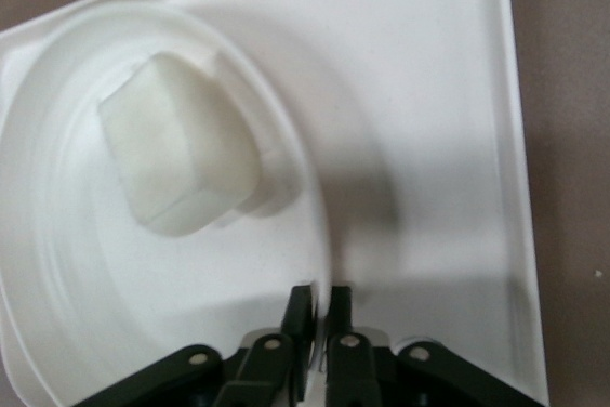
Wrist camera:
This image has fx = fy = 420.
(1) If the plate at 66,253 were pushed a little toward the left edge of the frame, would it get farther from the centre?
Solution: yes
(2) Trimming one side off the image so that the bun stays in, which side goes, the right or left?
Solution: right
